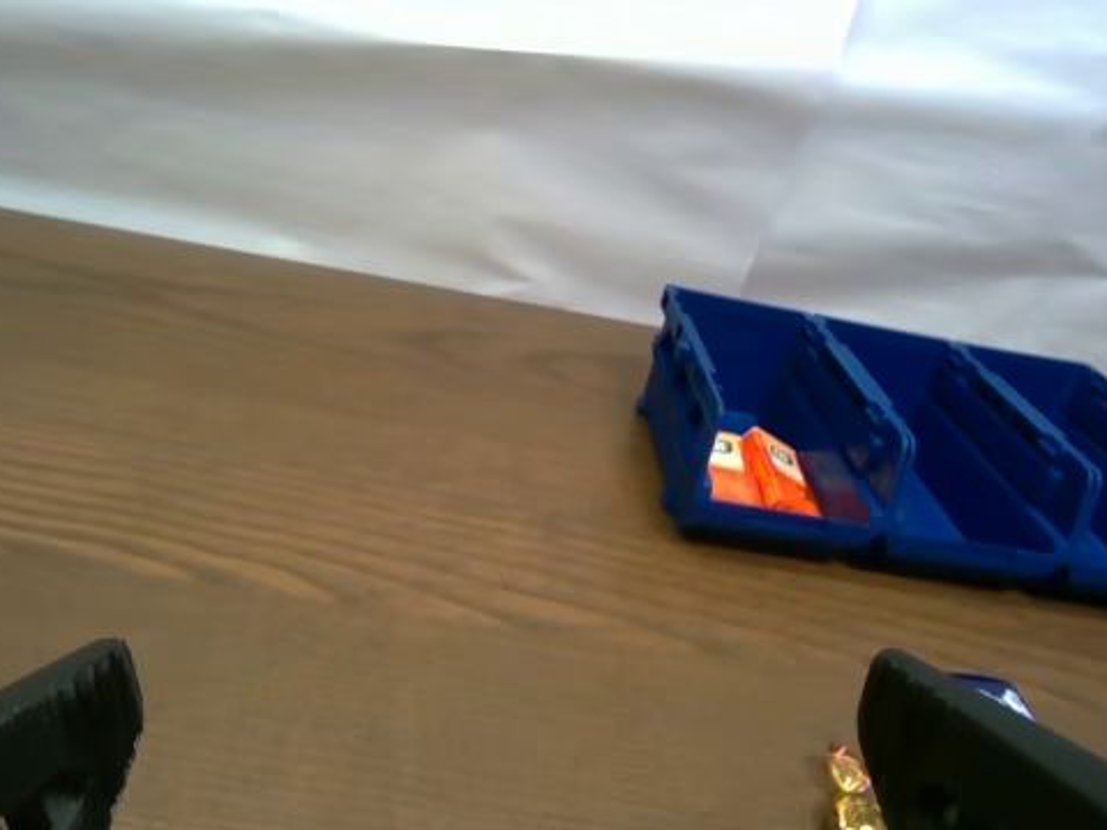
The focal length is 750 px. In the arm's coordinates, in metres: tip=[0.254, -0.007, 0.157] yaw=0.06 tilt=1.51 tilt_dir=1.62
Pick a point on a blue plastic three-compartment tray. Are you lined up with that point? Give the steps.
Blue plastic three-compartment tray: at (999, 473)
Spot straight below the gripper: below the image
Error right in the image ≈ 0.299 m
Error up in the image ≈ 0.302 m
Image right, in the arm's axes = (cos(yaw), sin(yaw)) = (cos(0.06), sin(0.06)) = (0.998, 0.060)
Image up, in the arm's axes = (-sin(yaw), cos(yaw)) = (-0.060, 0.998)
Move = error right · image right + error up · image up = 0.299 · (0.998, 0.060) + 0.302 · (-0.060, 0.998) = (0.280, 0.319) m
New position = tip + move = (0.254, -0.007) + (0.280, 0.319) = (0.534, 0.312) m
Length of the move = √(0.280² + 0.319²) = 0.424 m
Lined up (within 0.02 m)? 0.424 ≥ 0.02, so no
